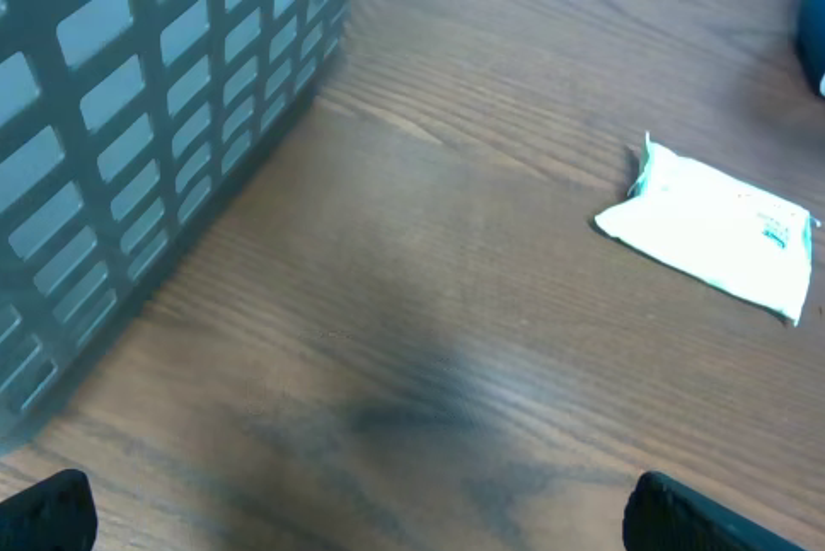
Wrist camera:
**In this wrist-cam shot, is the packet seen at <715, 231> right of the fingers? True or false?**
True.

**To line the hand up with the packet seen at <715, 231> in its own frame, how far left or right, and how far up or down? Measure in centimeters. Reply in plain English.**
To line the gripper up with the packet seen at <715, 231> in its own frame, it should move 21.4 cm right and 3.0 cm down.

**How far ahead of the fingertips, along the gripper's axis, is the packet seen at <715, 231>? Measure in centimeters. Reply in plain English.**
Along where the gripper points, the separation between its tips and the packet seen at <715, 231> is 24.3 cm.

